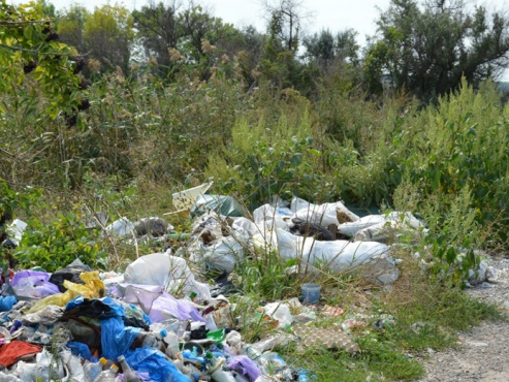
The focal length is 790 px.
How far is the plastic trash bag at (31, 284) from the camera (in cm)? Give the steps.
Opposite edges: (10, 285), (56, 285)
Actual span ≈ 30.1 cm
Span in pixels = 56 - 10 = 46 px
Depth = focal length · actual span / span in pixels = 790 · 30.1 / 46 = 516.9 cm
